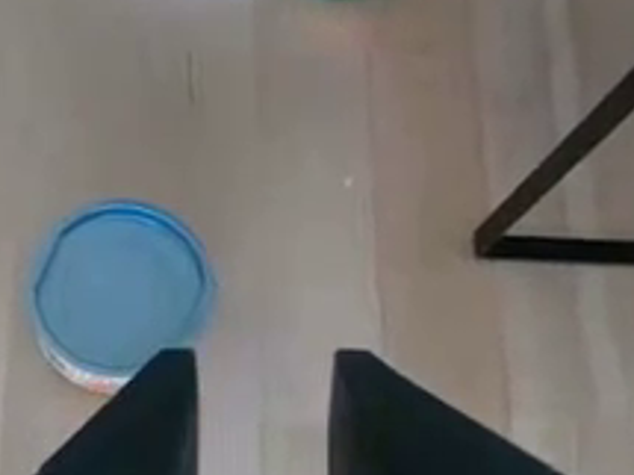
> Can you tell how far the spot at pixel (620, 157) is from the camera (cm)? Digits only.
42.7
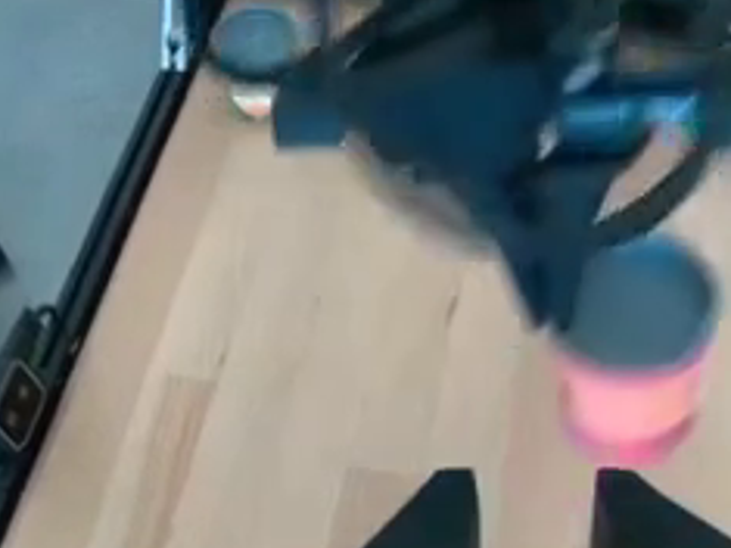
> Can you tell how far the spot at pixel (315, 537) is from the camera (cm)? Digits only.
58.2
